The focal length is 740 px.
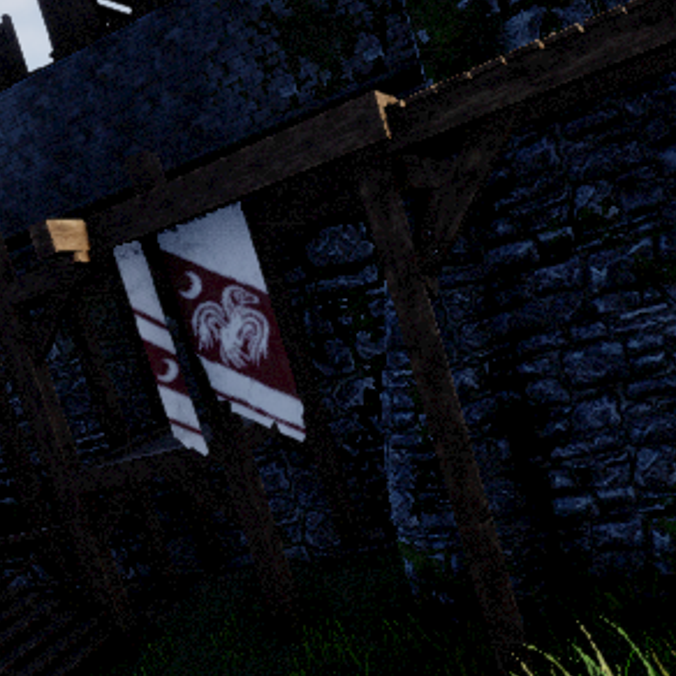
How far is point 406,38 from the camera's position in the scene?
38.6 ft

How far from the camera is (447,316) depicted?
29.5 ft

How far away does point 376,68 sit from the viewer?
471 inches

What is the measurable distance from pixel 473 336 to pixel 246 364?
2.72m

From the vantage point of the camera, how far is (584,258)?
8714mm

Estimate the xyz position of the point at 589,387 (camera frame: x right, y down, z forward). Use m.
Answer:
(2.88, 0.60, 8.59)

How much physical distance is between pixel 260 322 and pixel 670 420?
15.2 feet

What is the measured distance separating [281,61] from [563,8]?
199 inches

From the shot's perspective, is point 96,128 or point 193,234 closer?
point 193,234

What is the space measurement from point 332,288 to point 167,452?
171 inches

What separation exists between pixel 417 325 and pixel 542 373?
235cm

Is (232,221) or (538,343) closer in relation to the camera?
(232,221)

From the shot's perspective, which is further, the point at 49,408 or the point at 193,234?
the point at 49,408

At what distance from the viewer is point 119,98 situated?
13497 millimetres

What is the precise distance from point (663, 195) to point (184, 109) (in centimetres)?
821

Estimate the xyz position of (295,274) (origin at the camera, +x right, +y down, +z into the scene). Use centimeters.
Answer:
(-78, -110, 1344)

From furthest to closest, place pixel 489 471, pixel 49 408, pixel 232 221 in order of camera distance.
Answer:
1. pixel 49 408
2. pixel 489 471
3. pixel 232 221

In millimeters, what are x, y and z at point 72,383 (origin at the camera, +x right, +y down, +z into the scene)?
(-5586, 995, 15399)

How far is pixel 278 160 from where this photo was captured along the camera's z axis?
24.1 feet

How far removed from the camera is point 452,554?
889 centimetres

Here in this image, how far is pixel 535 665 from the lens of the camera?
760cm

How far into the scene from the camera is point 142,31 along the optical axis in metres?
13.2

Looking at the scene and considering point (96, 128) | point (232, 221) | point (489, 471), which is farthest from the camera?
point (96, 128)
